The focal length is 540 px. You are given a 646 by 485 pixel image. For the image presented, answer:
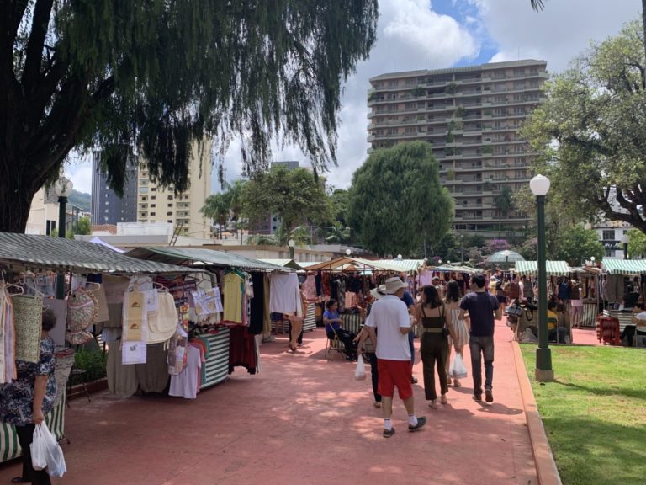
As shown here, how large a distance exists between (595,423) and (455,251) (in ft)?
244

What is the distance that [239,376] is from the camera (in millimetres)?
9258

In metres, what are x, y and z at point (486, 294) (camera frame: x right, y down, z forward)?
(2.31, 0.73, 7.55)

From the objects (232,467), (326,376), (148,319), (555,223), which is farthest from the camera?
(555,223)

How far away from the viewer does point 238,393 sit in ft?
26.2

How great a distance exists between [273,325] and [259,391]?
23.3ft

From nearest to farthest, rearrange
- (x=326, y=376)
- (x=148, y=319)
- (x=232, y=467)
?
(x=232, y=467) < (x=148, y=319) < (x=326, y=376)

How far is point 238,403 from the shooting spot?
7406 mm

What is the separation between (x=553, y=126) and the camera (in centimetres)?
2227

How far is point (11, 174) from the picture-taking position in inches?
312

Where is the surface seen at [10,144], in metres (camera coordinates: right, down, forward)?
(-4.63, -1.45, 7.93)

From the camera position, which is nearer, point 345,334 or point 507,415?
point 507,415

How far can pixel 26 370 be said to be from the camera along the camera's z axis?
4227mm

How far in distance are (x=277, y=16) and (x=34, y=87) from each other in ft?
13.5

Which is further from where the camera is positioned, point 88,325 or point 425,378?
point 425,378

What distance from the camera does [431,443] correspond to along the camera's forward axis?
5676 mm

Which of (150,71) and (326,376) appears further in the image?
(326,376)

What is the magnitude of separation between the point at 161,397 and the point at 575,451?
17.7 feet

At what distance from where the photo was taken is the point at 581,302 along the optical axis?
18734 mm

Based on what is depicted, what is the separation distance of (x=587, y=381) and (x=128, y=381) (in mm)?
7284

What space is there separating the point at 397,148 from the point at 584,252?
2786 centimetres

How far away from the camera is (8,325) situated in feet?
13.5

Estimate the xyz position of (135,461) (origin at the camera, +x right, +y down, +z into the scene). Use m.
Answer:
(-1.79, 2.10, 5.12)
